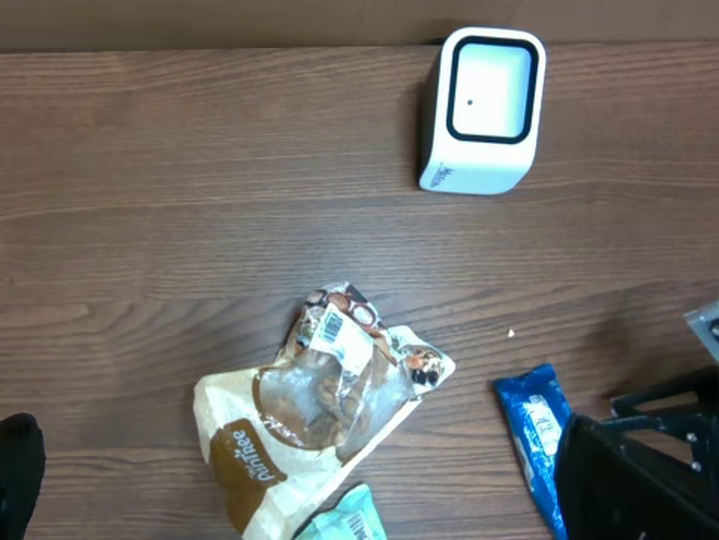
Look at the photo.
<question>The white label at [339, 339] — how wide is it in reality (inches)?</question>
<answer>1.2 inches</answer>
